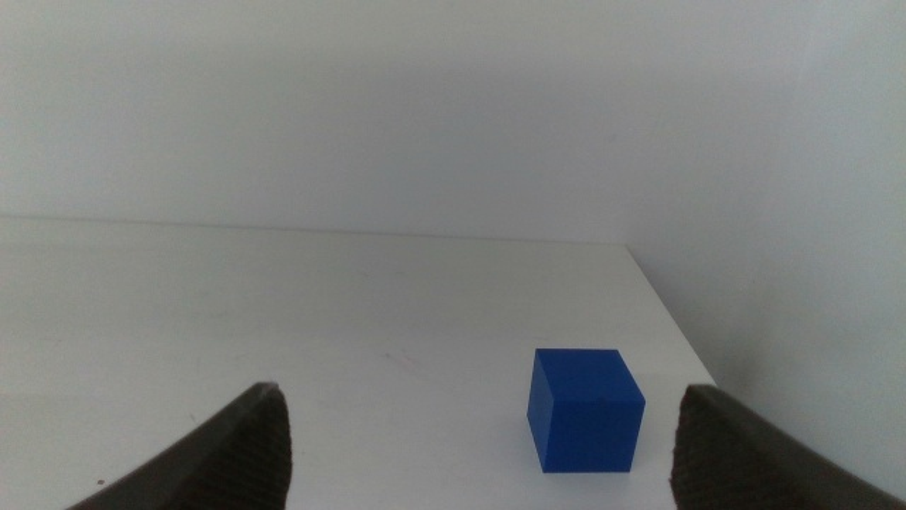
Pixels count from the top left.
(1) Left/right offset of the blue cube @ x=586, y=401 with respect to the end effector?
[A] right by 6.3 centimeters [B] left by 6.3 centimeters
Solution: A
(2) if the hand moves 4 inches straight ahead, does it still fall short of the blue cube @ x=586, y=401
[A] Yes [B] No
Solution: A
